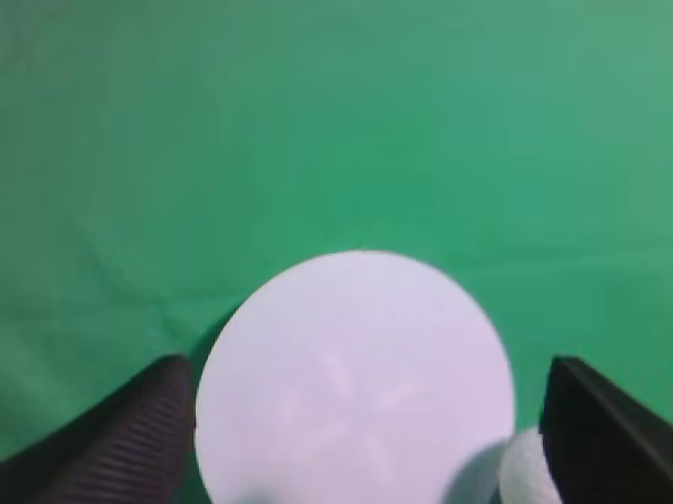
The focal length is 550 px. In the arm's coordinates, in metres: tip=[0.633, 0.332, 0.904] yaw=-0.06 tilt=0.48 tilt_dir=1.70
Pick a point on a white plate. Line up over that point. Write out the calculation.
White plate: at (353, 396)
Going straight down, the gripper lands at: (391, 360)
Gap right in the picture ≈ -0.013 m
Gap up in the picture ≈ -0.013 m
Picture right, in the arm's axes = (cos(yaw), sin(yaw)) = (cos(-0.06), sin(-0.06)) = (0.998, -0.060)
Picture up, in the arm's axes = (-sin(yaw), cos(yaw)) = (0.060, 0.998)
Move = gap right × picture right + gap up × picture up = -0.013 × (0.998, -0.060) + (-0.013) × (0.060, 0.998) = (-0.014, -0.012) m
Target = tip + move = (0.633, 0.332) + (-0.014, -0.012) = (0.619, 0.320) m
Length of the move = √((-0.014)² + (-0.012)²) = 0.018 m
Lined up already (within 0.02 m)? 0.018 < 0.02, so yes
